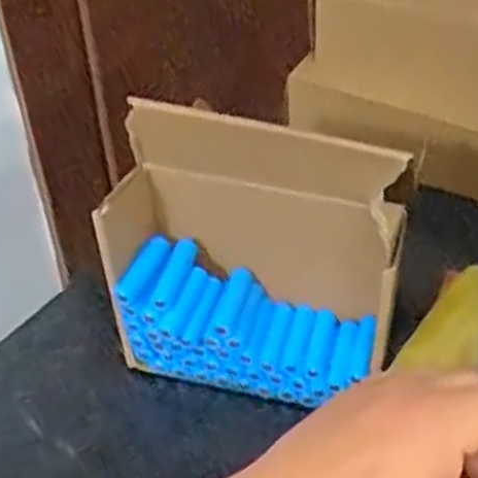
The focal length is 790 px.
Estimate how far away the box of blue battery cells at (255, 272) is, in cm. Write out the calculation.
Edge pixels: (92, 223), (395, 287)
Real size ≈ 18.8 cm
Size in the image = √((395 − 92)² + (287 − 223)²) = 310 px
Distance = focal length × real size ÷ size in the image = 790 × 18.8 ÷ 310 = 47.9 cm
